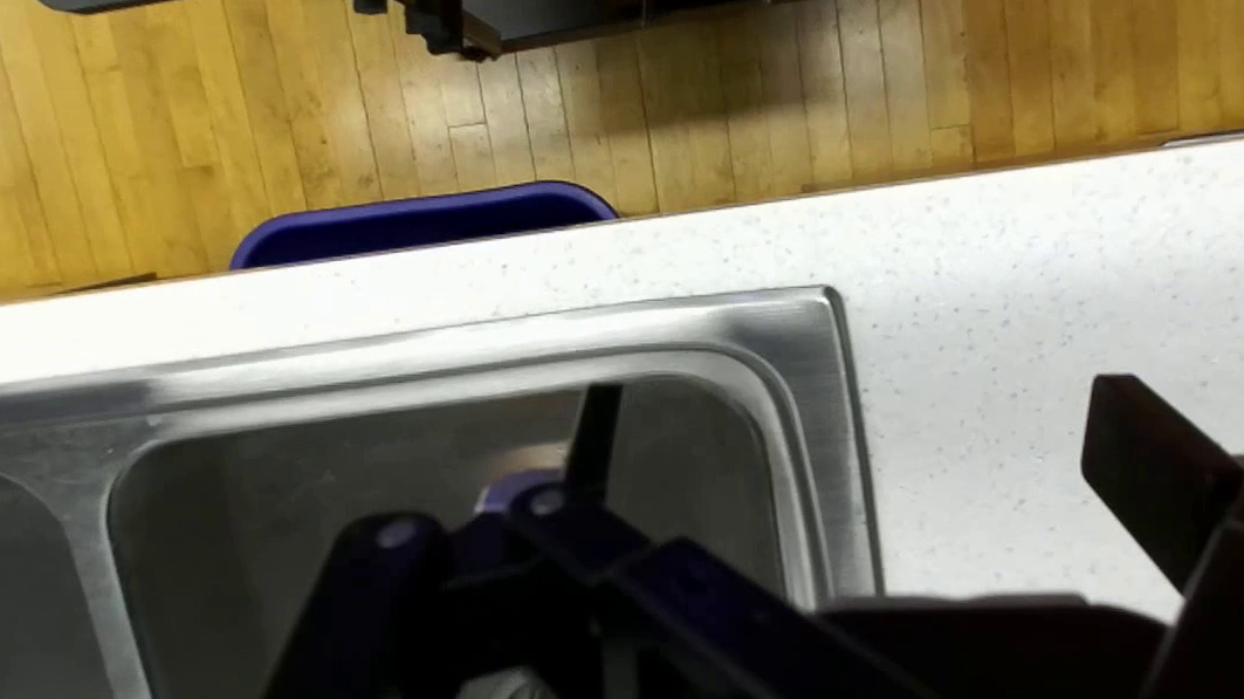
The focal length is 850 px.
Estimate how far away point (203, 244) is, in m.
1.312
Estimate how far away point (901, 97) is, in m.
1.235
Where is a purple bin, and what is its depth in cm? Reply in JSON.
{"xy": [431, 225], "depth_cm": 79.9}
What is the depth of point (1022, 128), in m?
1.237
